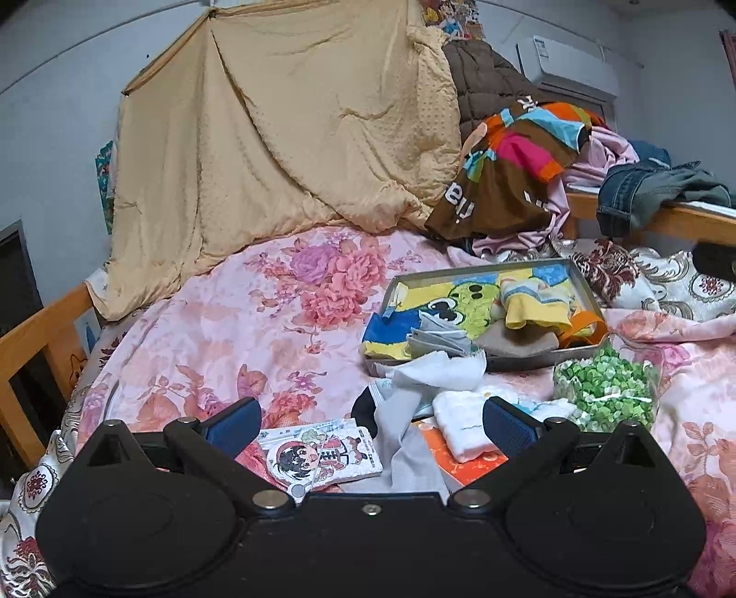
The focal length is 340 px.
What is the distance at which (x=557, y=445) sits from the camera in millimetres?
78

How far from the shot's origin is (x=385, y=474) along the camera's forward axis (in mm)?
273

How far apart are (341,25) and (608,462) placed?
5.065 ft

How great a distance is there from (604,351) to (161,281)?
2.883 ft

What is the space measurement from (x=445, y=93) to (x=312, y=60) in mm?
566

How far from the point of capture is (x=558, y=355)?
0.380 m

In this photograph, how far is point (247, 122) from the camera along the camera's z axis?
0.955 m

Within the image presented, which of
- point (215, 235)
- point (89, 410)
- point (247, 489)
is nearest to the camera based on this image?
point (247, 489)

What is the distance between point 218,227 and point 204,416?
2.095 ft

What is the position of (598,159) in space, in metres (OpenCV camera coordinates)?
(0.585, -0.409, 0.682)

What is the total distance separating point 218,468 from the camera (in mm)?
69

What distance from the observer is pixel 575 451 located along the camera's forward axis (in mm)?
83

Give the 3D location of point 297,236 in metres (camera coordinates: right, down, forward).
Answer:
(-0.194, -0.210, 0.863)

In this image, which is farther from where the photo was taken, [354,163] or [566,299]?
[354,163]

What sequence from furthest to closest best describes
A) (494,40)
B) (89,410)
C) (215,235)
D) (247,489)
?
(494,40), (215,235), (89,410), (247,489)

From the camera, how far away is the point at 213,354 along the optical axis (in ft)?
1.653

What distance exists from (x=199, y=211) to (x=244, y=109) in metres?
0.419

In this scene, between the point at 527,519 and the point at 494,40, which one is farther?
the point at 494,40

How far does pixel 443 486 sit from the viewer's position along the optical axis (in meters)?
0.241

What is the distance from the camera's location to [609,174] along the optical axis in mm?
525

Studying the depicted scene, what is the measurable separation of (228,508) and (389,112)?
1.191 meters

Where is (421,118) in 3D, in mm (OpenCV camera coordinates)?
(140, -571, 865)

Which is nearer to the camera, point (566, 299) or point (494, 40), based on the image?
point (566, 299)
